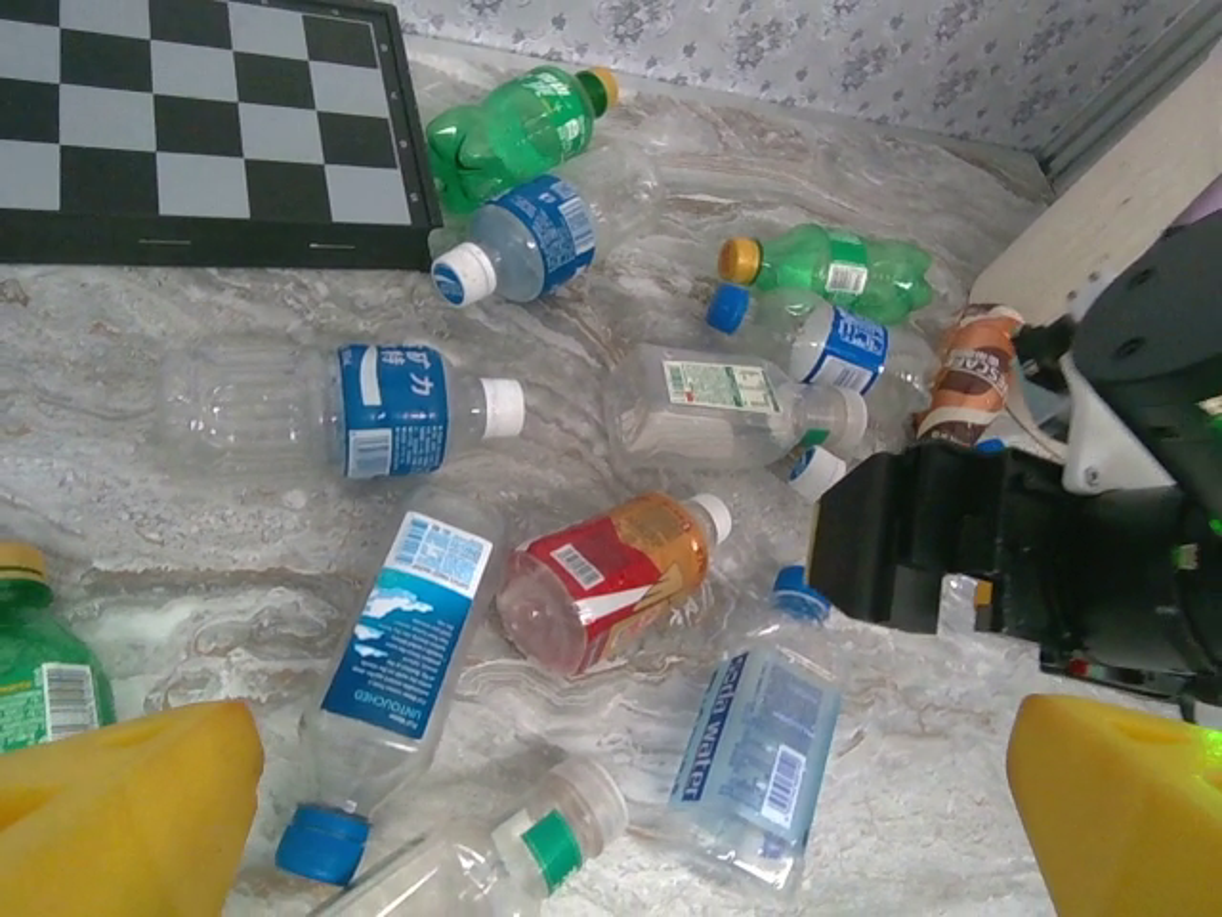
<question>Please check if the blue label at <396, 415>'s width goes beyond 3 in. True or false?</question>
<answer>False</answer>
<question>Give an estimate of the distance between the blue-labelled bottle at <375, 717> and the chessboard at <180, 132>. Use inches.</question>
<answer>I get 12.3 in.</answer>
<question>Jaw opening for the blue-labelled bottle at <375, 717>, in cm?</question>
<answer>4.8 cm or so.</answer>
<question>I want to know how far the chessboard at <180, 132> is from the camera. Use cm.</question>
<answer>Maybe 38.2 cm.</answer>
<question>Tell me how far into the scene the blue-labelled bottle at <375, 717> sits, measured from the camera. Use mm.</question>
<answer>I'd estimate 285 mm.</answer>
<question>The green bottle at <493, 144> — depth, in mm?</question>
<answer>Looks like 443 mm.</answer>
